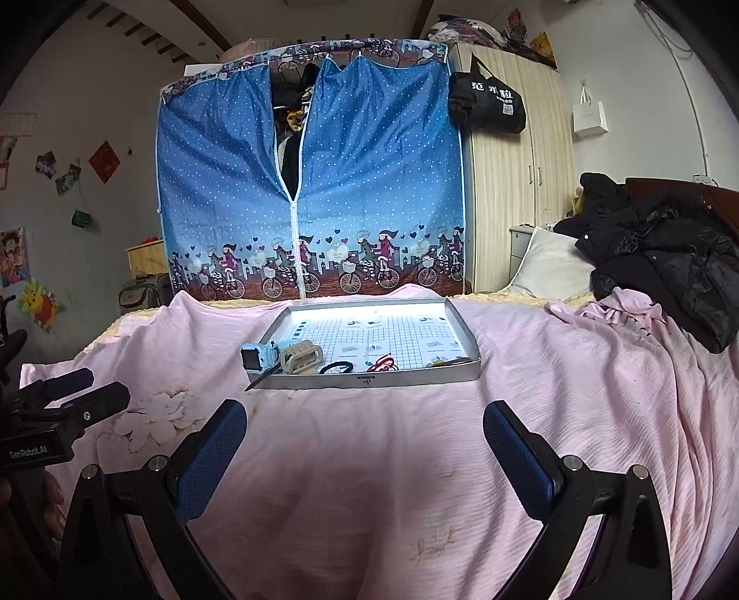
**Estimate how far from the lens point (481,136) is. I need it in mm.**
approximately 1078 millimeters

**Compared to point (274,360), how much farther from the lens is point (293,141)? I need it in mm.**
approximately 678 millimeters

**Is point (184,328) farther from the camera than point (381,118)?**
no

